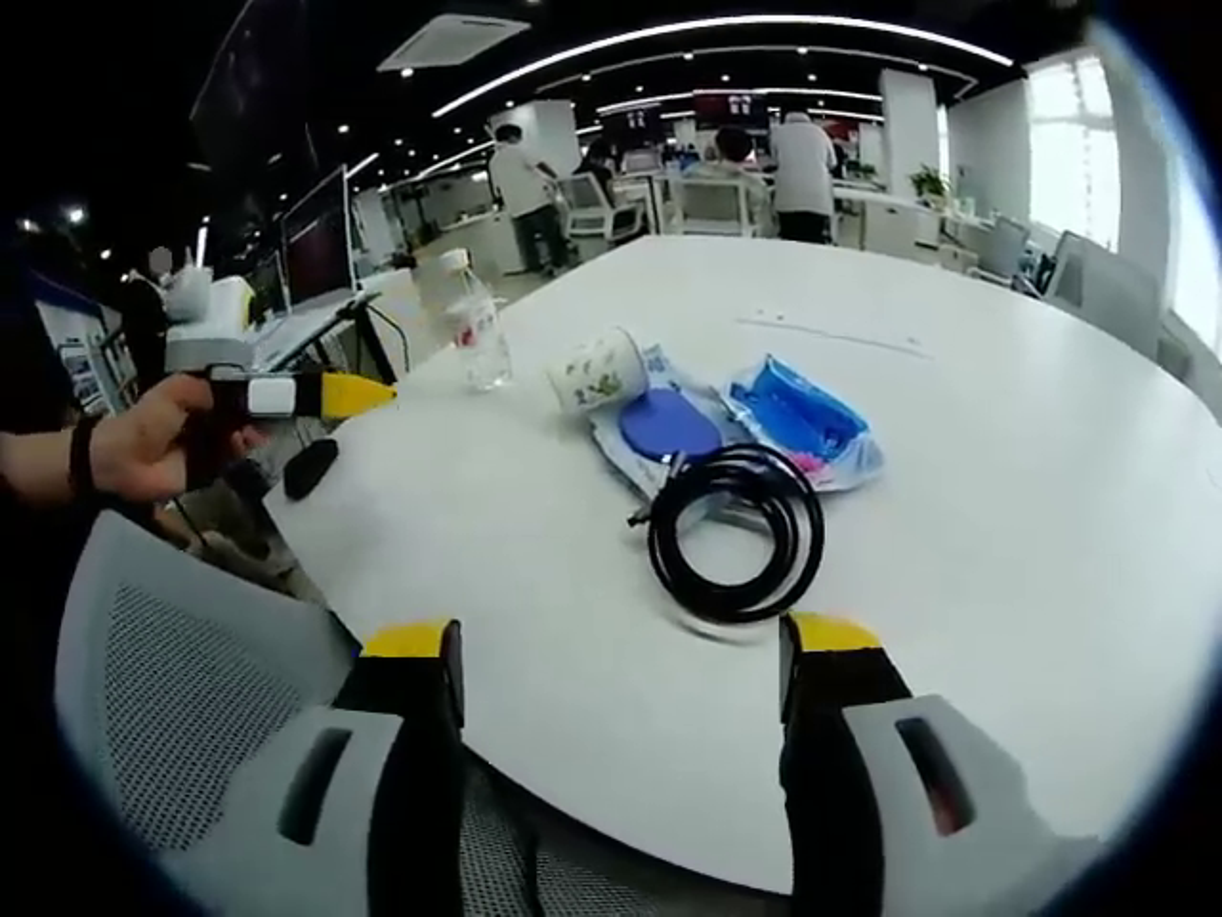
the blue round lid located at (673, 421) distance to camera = 35.7 centimetres.
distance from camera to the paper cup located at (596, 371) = 35.5 centimetres.
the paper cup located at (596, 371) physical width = 8.4 centimetres.
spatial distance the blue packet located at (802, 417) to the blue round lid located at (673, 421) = 11.4 centimetres.
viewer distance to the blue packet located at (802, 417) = 31.2 centimetres.
